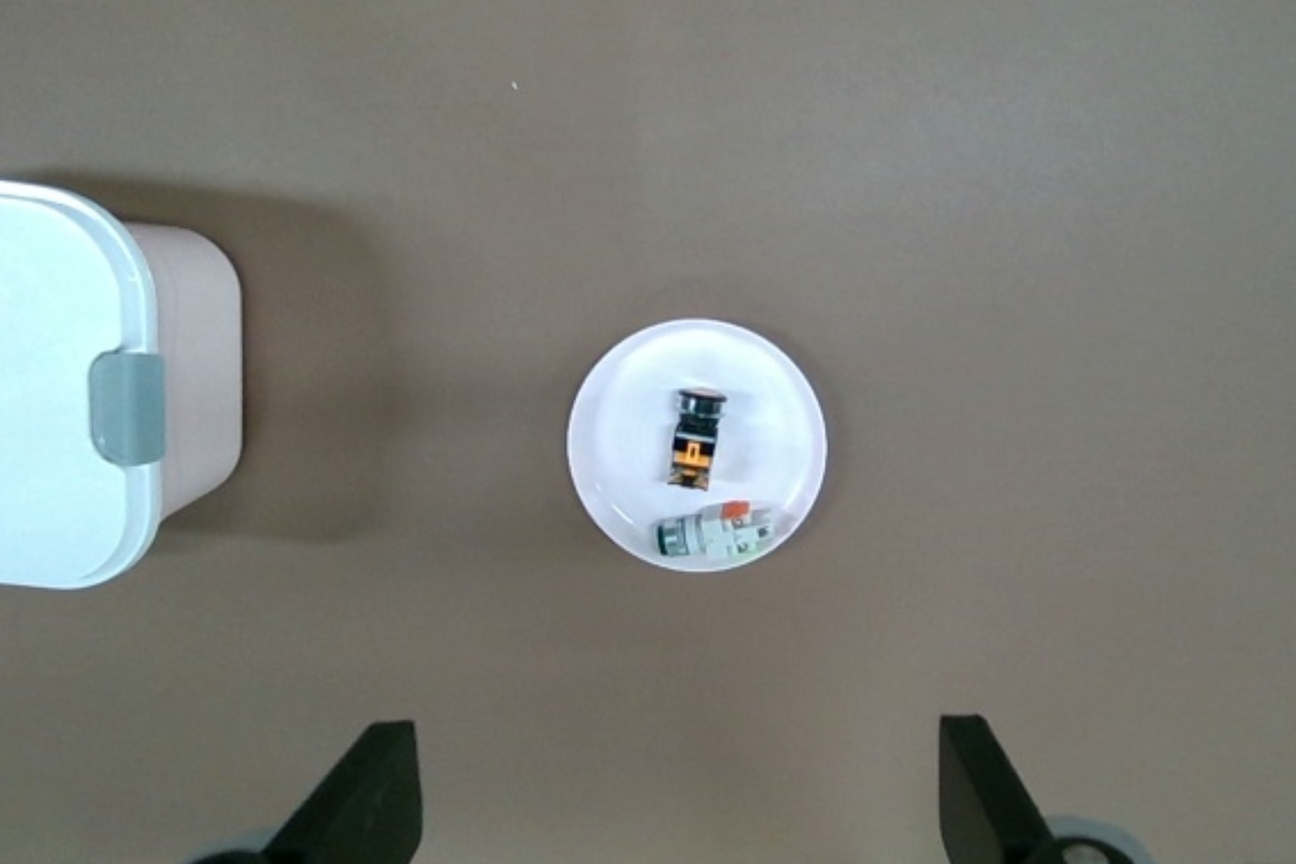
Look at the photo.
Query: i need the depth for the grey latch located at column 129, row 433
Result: 499 millimetres.
